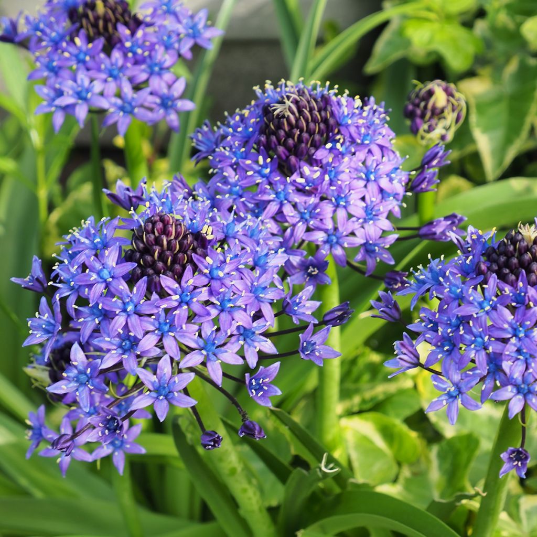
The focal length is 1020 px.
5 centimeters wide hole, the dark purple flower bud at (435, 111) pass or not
Yes.
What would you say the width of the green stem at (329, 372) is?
0.9 centimeters.
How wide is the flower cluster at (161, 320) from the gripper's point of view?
9.7 centimeters.
